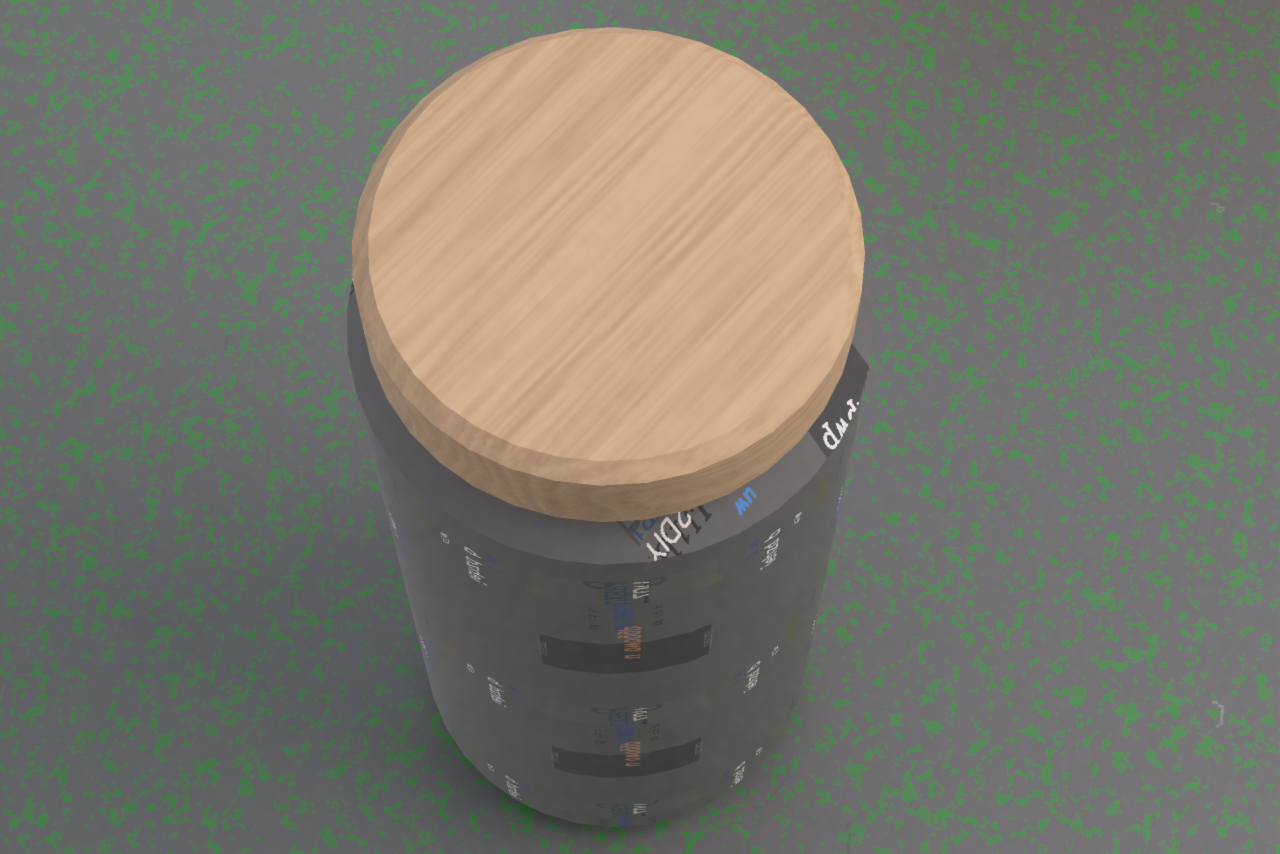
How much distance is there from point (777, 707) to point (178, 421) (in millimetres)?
121

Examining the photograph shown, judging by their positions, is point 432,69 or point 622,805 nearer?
point 622,805

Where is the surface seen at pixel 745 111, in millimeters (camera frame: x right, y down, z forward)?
(12, -36, 284)

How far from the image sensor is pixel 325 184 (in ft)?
1.471

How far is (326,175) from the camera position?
449 millimetres

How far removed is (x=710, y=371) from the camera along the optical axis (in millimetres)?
272

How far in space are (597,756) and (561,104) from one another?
0.368 feet

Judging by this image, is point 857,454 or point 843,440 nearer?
point 843,440

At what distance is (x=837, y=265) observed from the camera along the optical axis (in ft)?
0.908

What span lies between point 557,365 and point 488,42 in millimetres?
199

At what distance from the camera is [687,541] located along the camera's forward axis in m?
0.284

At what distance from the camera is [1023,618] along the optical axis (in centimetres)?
41.6

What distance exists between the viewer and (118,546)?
0.421 metres

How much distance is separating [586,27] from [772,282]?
0.642ft

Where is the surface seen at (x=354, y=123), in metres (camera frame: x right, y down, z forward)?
(-0.052, -0.055, 0.453)

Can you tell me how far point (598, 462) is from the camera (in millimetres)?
268

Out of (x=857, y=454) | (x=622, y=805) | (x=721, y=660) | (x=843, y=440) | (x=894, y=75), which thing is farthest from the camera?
(x=894, y=75)
